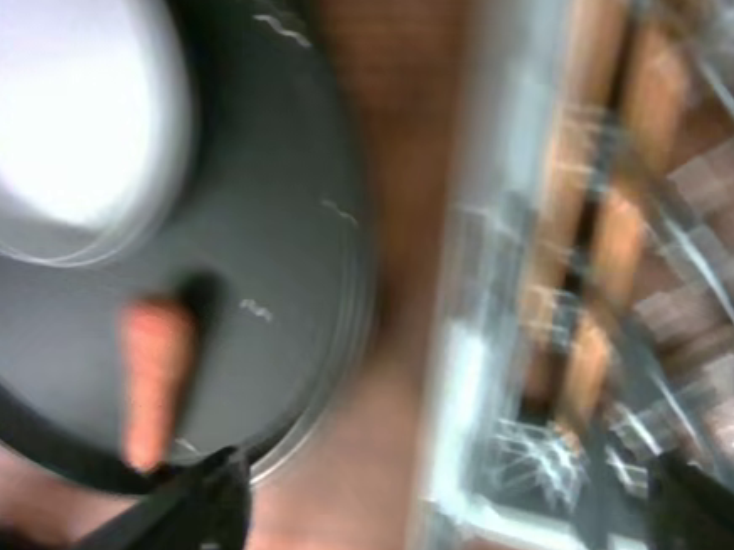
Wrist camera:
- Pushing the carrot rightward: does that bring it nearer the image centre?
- Yes.
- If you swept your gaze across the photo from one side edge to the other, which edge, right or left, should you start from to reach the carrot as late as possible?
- Right.
